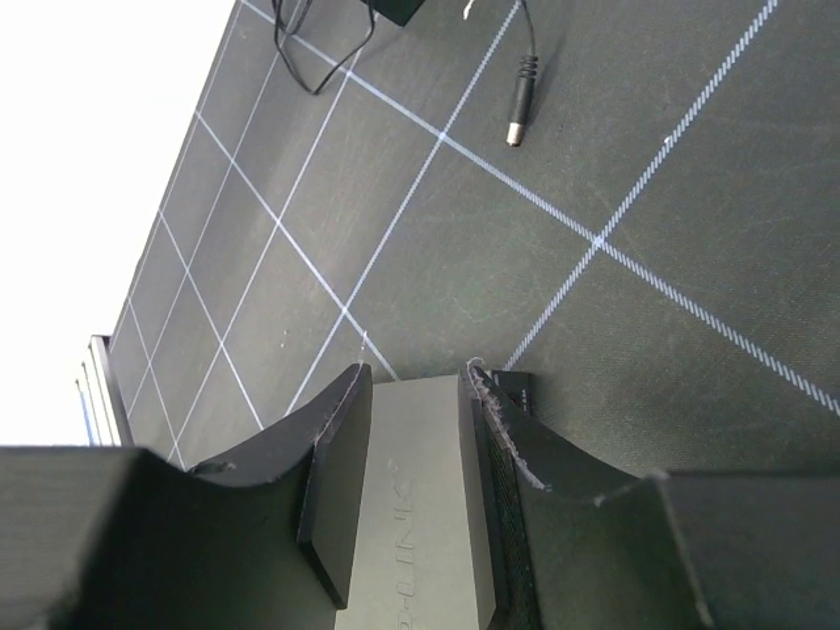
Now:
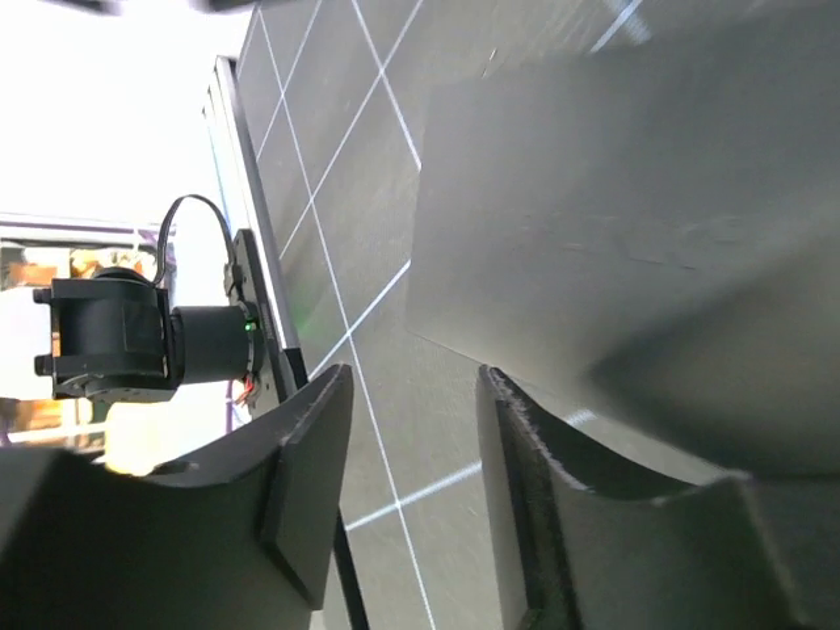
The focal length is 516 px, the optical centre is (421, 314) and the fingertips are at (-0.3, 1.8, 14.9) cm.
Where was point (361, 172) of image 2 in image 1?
[212, 416]
